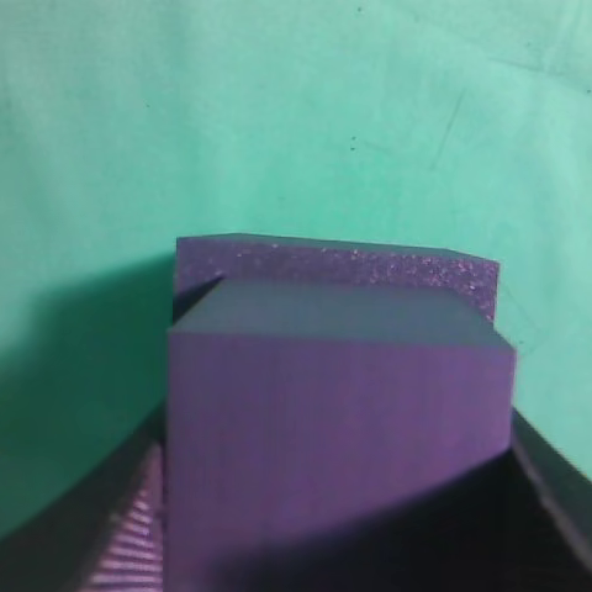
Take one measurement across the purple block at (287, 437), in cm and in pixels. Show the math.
Real span ≈ 5.3 cm
Endpoints: (168, 435), (508, 442)
Span in pixels = √((508 − 168)² + (442 − 435)²) = 340 px
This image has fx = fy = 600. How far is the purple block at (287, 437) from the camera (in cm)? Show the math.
Depth = focal length × real span / span in pixels = 600 × 5.3 / 340 = 9.4 cm
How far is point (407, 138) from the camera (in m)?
0.227
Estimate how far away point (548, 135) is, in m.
0.225
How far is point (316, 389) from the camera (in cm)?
9.1
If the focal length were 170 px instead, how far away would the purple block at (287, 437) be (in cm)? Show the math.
Depth = focal length × real span / span in pixels = 170 × 5.3 / 340 = 2.6 cm
